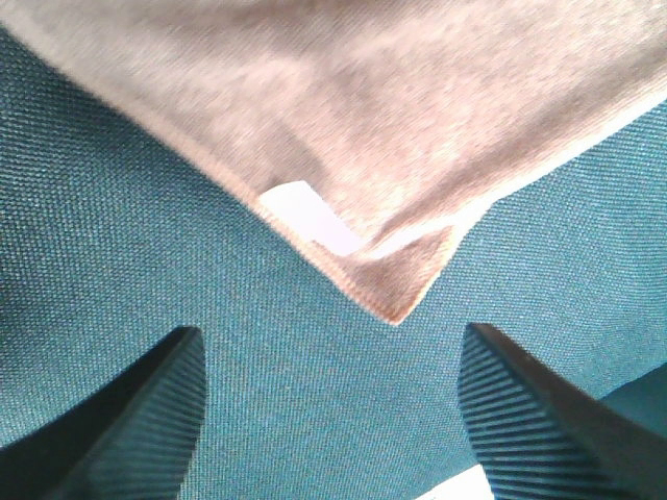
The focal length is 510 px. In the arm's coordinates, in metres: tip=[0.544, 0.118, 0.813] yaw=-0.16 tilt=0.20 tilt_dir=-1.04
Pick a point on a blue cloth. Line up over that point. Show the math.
Blue cloth: at (123, 247)
Spot straight below the gripper: (300, 202)
Offset right in the image ≈ -0.065 m
Offset up in the image ≈ -0.016 m
Image right, in the arm's axes = (cos(yaw), sin(yaw)) = (cos(-0.16), sin(-0.16)) = (0.987, -0.159)
Image up, in the arm's axes = (-sin(yaw), cos(yaw)) = (0.159, 0.987)
Move = offset right · image right + offset up · image up = -0.065 · (0.987, -0.159) + (-0.016) · (0.159, 0.987) = (-0.067, -0.005) m
New position = tip + move = (0.544, 0.118) + (-0.067, -0.005) = (0.477, 0.113) m
Distance to move = √((-0.067)² + (-0.005)²) = 0.067 m
Already lined up (within 0.02 m)? 0.067 ≥ 0.02, so no
